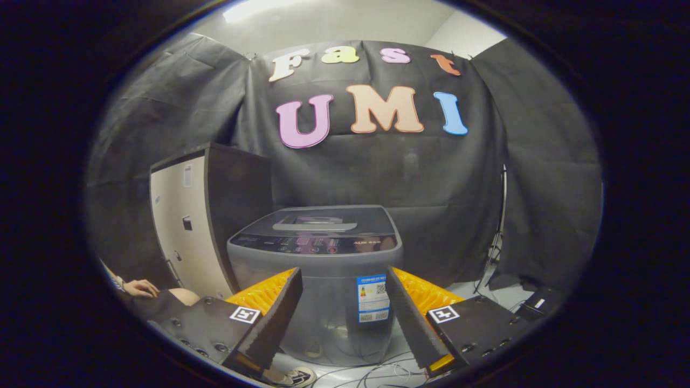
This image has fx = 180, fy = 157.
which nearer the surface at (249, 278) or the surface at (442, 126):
The surface at (249, 278)
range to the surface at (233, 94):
695 mm
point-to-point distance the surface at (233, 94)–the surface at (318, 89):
550 mm
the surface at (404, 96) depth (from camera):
677 mm
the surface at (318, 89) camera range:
719 mm
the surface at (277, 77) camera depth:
748 mm
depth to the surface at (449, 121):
681 mm
